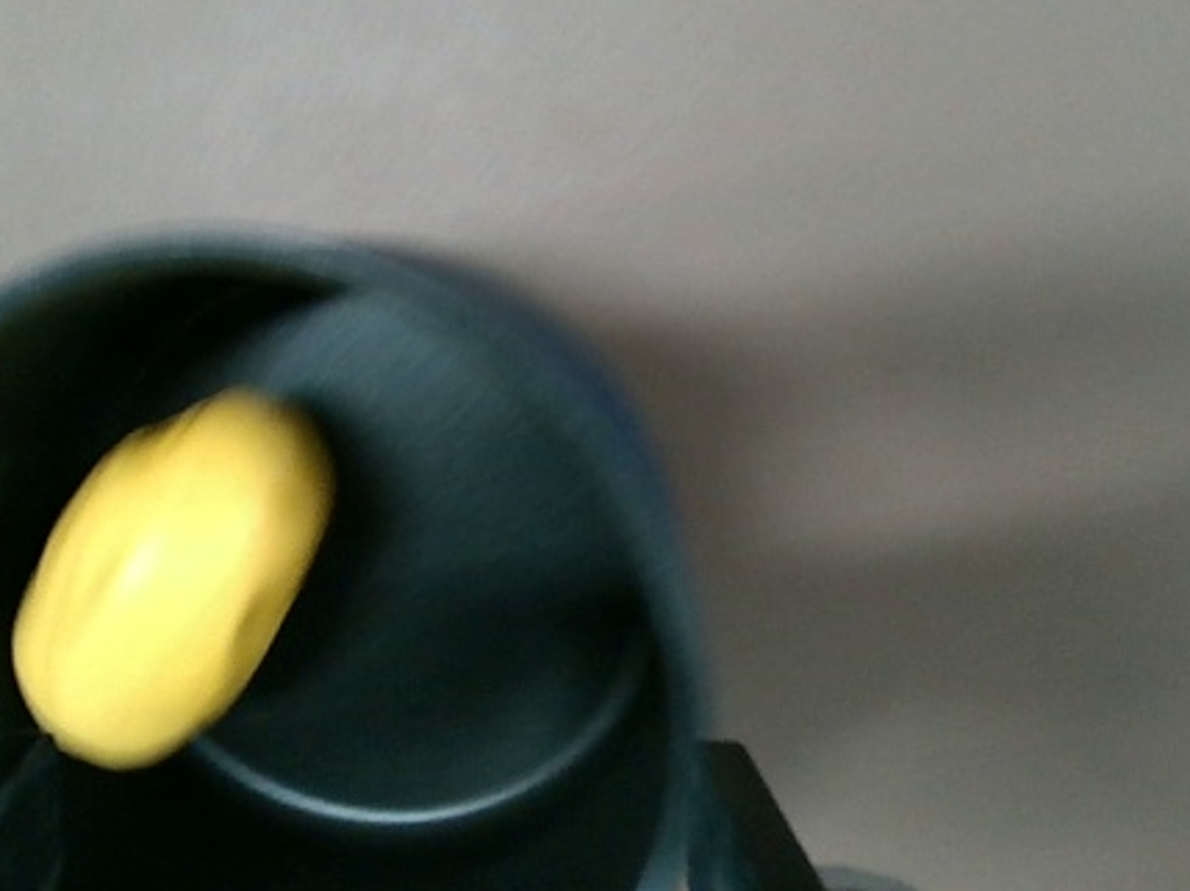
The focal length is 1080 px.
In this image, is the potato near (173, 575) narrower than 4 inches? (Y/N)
Y

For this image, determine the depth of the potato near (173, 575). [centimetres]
Around 20.5 centimetres.

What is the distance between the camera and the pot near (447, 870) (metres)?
It's roughly 0.234 metres from the lens.

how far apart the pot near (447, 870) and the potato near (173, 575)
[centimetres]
Straight line: 9.2 centimetres.

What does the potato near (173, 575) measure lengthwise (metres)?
I make the potato near (173, 575) about 0.081 metres.

